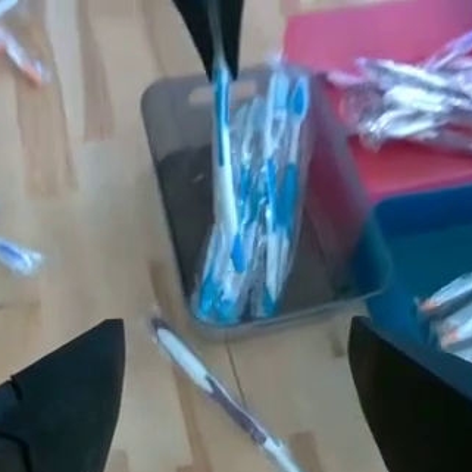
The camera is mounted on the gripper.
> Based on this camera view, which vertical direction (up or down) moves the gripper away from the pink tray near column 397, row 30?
down
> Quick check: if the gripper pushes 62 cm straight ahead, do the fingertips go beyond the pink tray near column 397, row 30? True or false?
true
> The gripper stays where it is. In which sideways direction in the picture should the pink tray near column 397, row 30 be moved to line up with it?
left
